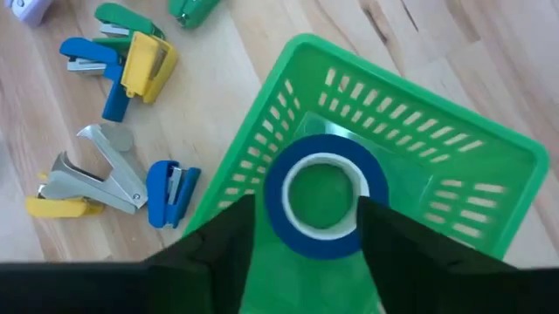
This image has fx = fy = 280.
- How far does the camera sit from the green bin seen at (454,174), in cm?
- 14.2 centimeters
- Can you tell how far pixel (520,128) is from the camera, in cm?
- 16.2 centimeters
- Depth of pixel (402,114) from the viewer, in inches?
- 5.0 inches
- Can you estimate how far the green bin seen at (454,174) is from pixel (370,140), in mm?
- 47 millimeters
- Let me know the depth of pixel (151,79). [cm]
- 17.1 centimeters
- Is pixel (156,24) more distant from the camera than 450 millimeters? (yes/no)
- no
